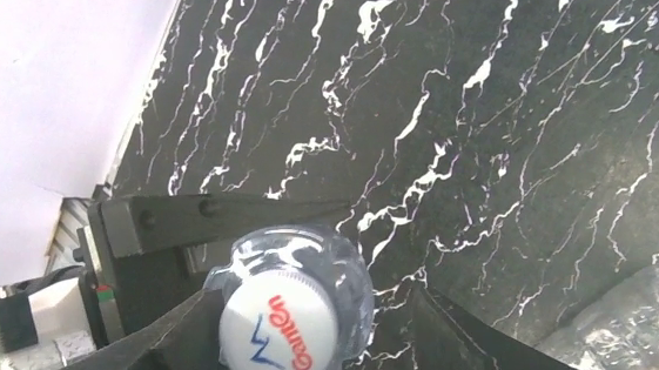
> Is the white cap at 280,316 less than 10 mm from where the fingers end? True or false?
false
